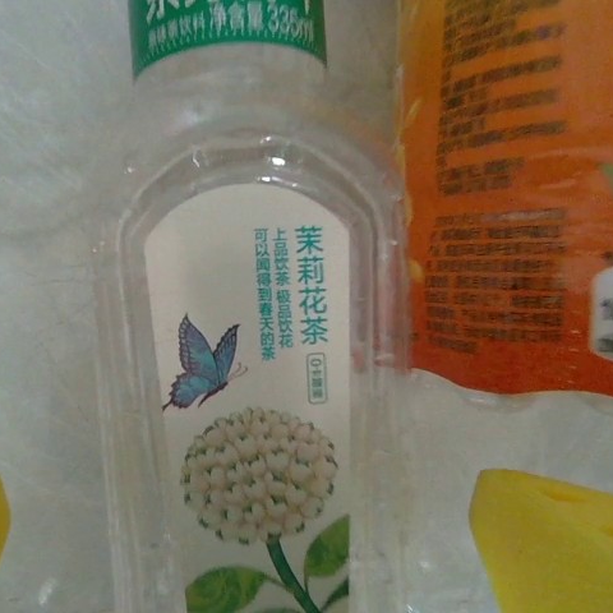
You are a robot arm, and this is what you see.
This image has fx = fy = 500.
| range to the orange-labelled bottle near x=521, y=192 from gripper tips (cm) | 7.2 |
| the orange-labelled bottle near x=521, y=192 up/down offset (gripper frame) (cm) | up 5.4 |
